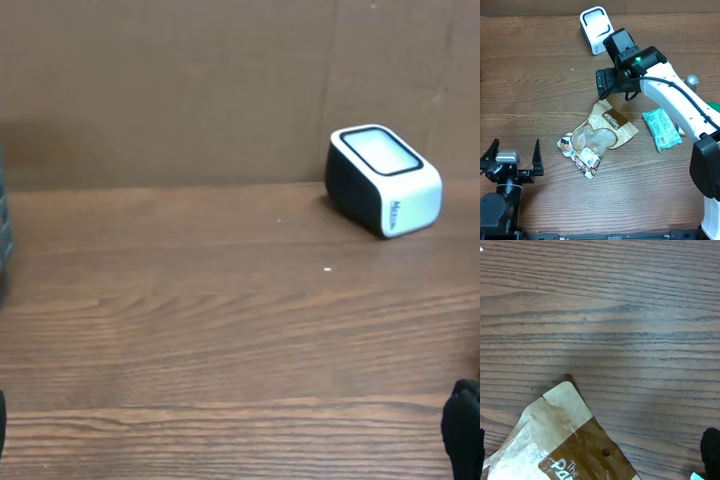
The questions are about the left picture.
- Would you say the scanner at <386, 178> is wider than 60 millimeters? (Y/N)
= Y
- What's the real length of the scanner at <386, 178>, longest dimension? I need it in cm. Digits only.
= 14.4
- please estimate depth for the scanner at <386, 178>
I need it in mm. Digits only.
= 462
